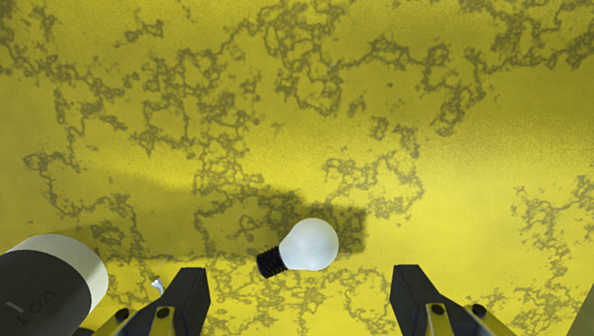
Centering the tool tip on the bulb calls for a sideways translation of 0.001 metres to the right.
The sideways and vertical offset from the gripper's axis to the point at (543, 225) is 0.138 metres to the right and 0.010 metres up.
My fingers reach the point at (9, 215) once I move 0.156 metres to the left, 0.019 metres up and 0.030 metres forward.
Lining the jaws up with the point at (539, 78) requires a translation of 0.114 metres to the right and 0.089 metres up.
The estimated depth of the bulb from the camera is 0.137 metres.
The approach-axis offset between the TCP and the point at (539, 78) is 0.038 metres.
